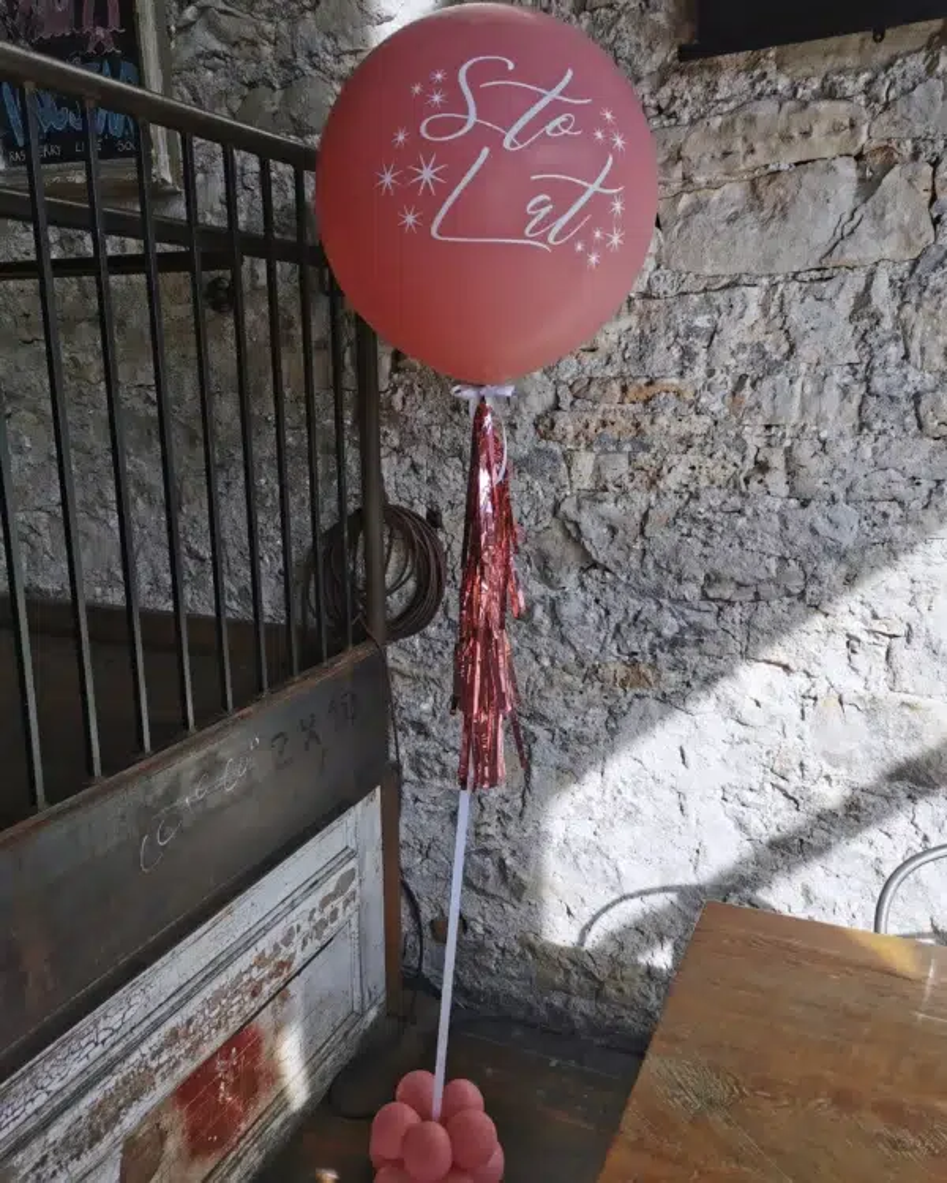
Looking at this photo, what's the depth of the stone block @ (801, 220), in m? No need to be exact. I'd say 2.5 m.
What is the true 3D distance from the iron railing bar @ (62, 426) to the stone block @ (801, 220), in m? No need to be exact. 1.3 m or so.
In person, which is bigger, the iron railing bar @ (62, 426) or the stone block @ (801, 220)? The iron railing bar is bigger.
Distance of the iron railing bar @ (62, 426) from the lens, in m? No need to be exact. The camera is 2.0 m from the iron railing bar @ (62, 426).
